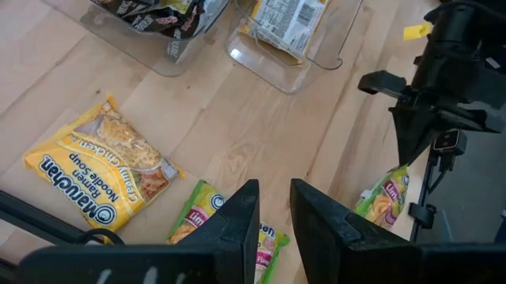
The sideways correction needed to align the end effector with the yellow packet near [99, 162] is 18.4 cm to the left.
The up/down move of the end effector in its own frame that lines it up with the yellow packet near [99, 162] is 6.0 cm down.
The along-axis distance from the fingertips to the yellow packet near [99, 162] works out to 16.2 cm.
